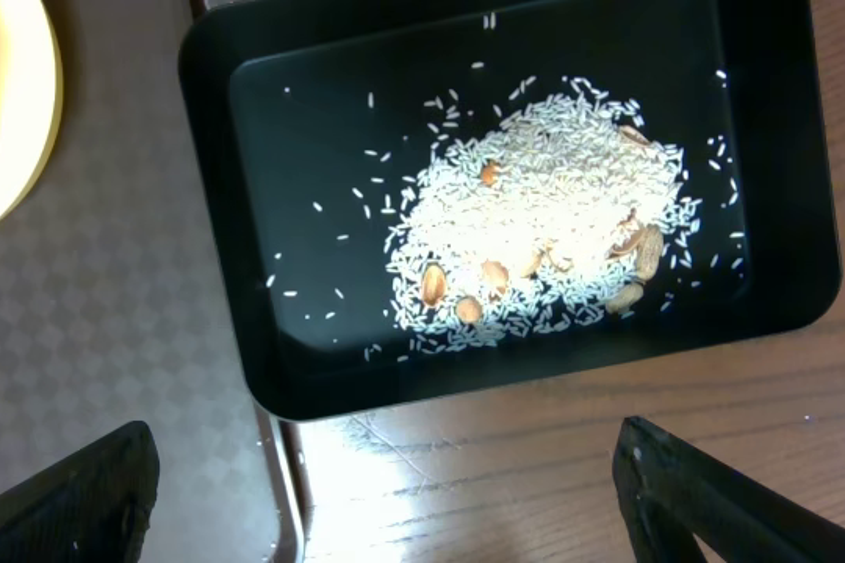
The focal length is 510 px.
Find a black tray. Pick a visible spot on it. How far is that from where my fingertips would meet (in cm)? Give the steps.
Where the fingertips would meet: pixel (374, 465), depth ≈ 9.5 cm
Black tray: pixel (337, 49), depth ≈ 25.5 cm
Ahead = object depth − fingertip depth = 25.5 − 9.5 = 16.0 cm
Right of the fingertips ≈ -1.9 cm
Down from the fingertips ≈ -15.1 cm
Total distance = √(ahead² + right² + down²) = √(16.0² + (-1.9)² + (-15.1)²) = 22.1 cm
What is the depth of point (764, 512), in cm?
6.0
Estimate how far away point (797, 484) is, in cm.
27.5
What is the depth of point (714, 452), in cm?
27.4
